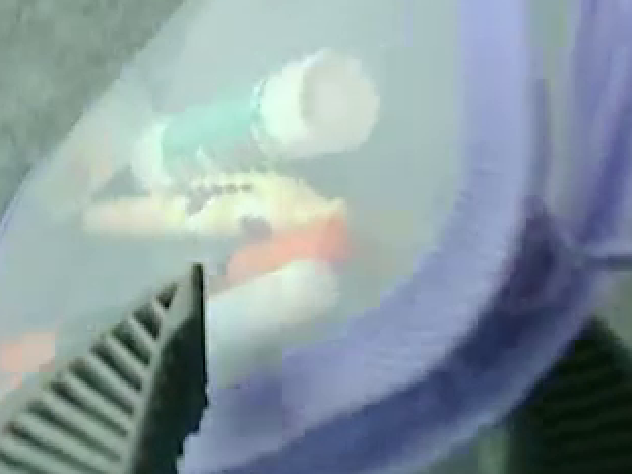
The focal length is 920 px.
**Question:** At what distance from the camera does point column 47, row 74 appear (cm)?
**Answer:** 33.2

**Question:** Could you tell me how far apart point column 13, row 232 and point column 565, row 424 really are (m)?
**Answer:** 0.226

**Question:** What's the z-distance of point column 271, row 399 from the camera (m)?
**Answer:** 0.125

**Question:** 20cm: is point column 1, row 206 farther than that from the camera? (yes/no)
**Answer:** Yes.

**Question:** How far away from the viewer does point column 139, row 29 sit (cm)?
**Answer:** 33.9

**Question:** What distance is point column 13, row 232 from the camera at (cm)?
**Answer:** 28.7

